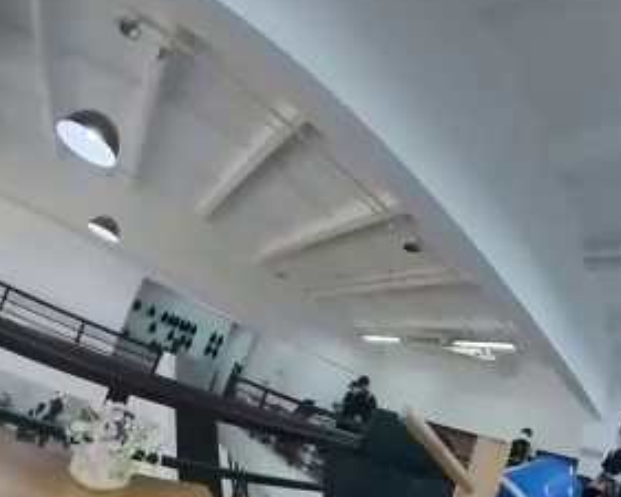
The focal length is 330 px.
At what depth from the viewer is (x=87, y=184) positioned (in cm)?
611.0

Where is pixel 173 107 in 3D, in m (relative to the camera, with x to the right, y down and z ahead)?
(-1.837, -1.928, 4.528)

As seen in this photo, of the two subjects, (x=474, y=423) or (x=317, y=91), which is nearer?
(x=317, y=91)

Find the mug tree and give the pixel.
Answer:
[436,447]

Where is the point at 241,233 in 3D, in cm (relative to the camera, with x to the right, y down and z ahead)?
(-143.2, -34.1, 723.6)

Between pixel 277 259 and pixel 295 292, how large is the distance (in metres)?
0.897

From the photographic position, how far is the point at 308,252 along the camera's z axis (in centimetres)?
655.9

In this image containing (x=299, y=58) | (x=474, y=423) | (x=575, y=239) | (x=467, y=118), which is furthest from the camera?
(x=474, y=423)

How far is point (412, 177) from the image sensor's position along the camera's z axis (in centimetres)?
162.5

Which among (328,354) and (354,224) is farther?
(328,354)

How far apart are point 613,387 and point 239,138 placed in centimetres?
688.1

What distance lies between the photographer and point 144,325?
7.562 metres

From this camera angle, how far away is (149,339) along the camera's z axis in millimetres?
7569

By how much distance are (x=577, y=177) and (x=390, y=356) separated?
16.291 feet

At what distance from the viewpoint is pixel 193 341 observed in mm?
8086

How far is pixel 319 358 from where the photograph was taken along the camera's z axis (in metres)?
6.951

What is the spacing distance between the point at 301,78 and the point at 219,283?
6417 millimetres

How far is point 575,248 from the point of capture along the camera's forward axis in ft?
9.503
